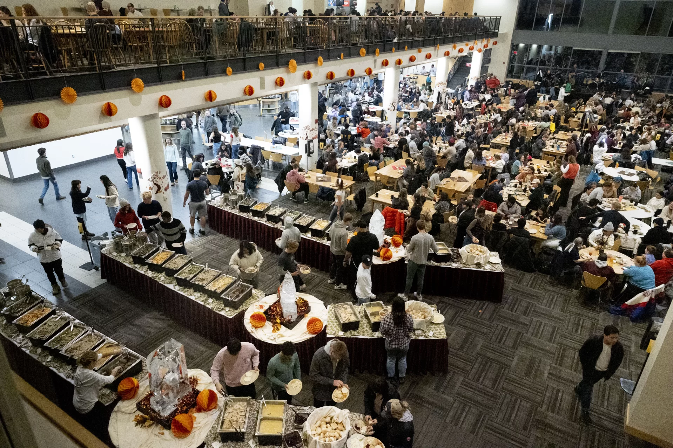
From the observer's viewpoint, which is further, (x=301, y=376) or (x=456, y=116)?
(x=456, y=116)

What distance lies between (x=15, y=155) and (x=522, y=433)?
1319 centimetres

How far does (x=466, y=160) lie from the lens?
11.4m

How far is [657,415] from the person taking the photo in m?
4.77

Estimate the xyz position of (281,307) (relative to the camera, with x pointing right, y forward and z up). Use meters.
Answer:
(-0.69, 5.38, -1.04)

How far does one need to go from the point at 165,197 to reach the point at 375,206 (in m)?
4.77

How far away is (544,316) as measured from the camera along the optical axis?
6930 mm

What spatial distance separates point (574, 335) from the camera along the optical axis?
6.52 metres

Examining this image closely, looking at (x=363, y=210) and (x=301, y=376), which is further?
(x=363, y=210)

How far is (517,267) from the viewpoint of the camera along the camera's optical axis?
8.16 metres

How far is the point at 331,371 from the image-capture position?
14.3ft

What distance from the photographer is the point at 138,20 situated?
24.1 feet

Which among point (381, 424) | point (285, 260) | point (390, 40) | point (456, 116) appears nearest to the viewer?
point (381, 424)

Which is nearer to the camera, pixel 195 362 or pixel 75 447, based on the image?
pixel 75 447

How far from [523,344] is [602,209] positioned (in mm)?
4310

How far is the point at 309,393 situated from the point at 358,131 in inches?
421

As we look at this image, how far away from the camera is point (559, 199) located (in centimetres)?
1030

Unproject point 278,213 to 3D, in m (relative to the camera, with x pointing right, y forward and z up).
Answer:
(-1.10, 8.22, 0.19)

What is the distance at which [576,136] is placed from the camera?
13.7 metres

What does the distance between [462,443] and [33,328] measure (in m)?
5.15

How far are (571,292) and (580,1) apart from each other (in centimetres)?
2184

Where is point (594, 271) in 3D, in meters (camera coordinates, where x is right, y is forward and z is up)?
(4.11, 6.87, -0.75)

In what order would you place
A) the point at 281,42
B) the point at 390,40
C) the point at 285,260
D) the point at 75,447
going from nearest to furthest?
the point at 75,447, the point at 285,260, the point at 281,42, the point at 390,40
